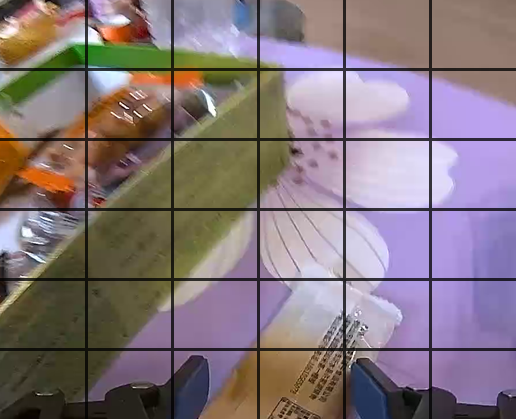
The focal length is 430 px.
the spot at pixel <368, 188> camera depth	24.1 cm
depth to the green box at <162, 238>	17.7 cm
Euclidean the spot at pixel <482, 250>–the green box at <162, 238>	15.6 cm
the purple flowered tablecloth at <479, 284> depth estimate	18.5 cm
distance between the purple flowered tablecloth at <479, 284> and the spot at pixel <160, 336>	15.1 cm
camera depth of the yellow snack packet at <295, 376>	15.6 cm
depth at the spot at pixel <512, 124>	27.7 cm
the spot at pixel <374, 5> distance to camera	215.6 cm
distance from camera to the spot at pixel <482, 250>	19.9 cm
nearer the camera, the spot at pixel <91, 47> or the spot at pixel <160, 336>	The spot at pixel <160, 336>
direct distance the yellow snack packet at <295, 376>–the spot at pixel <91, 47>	28.3 cm
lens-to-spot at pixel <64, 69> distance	31.4 cm
